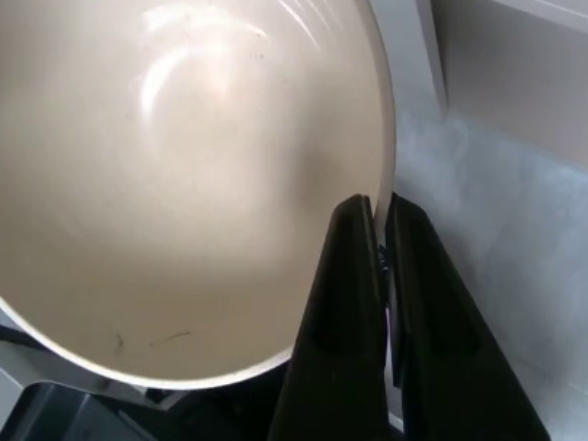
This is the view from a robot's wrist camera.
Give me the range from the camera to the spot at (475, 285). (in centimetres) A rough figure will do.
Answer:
67 centimetres.
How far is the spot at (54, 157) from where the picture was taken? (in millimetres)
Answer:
192 millimetres.
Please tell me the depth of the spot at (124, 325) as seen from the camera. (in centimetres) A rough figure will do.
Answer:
18 centimetres.
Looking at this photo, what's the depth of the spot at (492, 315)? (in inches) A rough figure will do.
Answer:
26 inches.
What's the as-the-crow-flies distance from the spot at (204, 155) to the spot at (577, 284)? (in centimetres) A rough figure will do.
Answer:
60 centimetres.
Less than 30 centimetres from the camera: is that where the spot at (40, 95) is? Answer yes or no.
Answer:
Yes.
